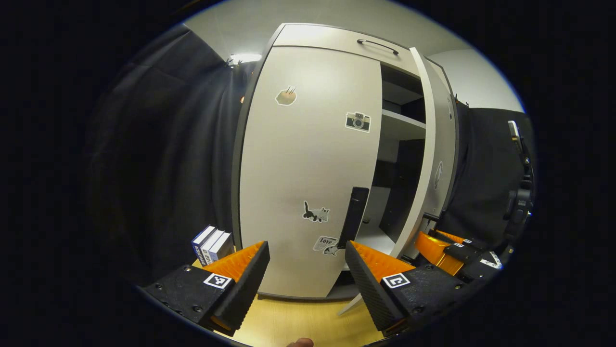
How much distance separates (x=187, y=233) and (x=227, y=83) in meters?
1.118

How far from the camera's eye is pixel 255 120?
0.248 metres

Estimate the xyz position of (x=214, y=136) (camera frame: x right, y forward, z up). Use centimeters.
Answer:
(-54.1, 75.4, 26.6)

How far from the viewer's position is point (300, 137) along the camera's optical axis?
259mm

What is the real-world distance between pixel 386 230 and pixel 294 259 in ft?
1.483

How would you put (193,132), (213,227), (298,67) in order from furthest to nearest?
(193,132)
(213,227)
(298,67)

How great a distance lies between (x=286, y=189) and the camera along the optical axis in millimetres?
272

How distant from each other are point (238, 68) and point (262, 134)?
3.682ft

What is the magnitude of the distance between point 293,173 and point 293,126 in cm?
9.4

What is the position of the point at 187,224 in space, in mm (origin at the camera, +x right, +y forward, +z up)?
(-652, 611, -300)

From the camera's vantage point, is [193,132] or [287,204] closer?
[287,204]

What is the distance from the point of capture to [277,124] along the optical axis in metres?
0.253

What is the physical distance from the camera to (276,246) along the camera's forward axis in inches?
11.61

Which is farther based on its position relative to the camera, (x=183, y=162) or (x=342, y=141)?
(x=183, y=162)

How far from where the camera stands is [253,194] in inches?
10.60

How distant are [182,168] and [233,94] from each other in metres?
0.635

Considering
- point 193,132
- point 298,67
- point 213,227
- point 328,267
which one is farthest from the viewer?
point 193,132

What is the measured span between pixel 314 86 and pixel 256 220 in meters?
0.313

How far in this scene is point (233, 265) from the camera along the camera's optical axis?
3.47 inches

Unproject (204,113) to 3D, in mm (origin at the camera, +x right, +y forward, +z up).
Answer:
(-592, 669, 406)

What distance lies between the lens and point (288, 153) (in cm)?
26.2

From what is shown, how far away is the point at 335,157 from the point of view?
267 millimetres

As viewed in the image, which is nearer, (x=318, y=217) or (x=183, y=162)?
(x=318, y=217)
